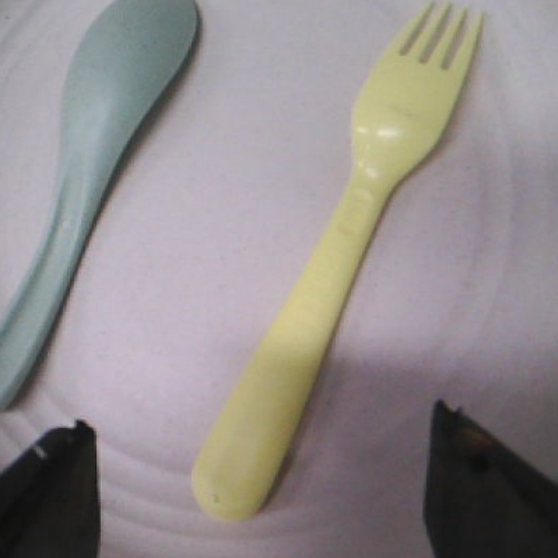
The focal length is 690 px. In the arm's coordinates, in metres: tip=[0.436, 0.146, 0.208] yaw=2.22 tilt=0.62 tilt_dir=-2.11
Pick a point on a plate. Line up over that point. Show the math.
Plate: at (502, 297)
Where the gripper would land: (332, 455)
Error right in the image ≈ 0.047 m
Error up in the image ≈ 0.041 m
Image right, in the arm's axes = (cos(yaw), sin(yaw)) = (cos(2.22), sin(2.22)) = (-0.605, 0.797)
Image up, in the arm's axes = (-sin(yaw), cos(yaw)) = (-0.797, -0.605)
Move = error right × image right + error up × image up = 0.047 × (-0.605, 0.797) + 0.041 × (-0.797, -0.605) = (-0.061, 0.013) m
New position = tip + move = (0.436, 0.146) + (-0.061, 0.013) = (0.375, 0.159) m
Distance to move = √((-0.061)² + 0.013²) = 0.062 m
Lined up before moving (within 0.02 m)? 0.062 ≥ 0.02, so no
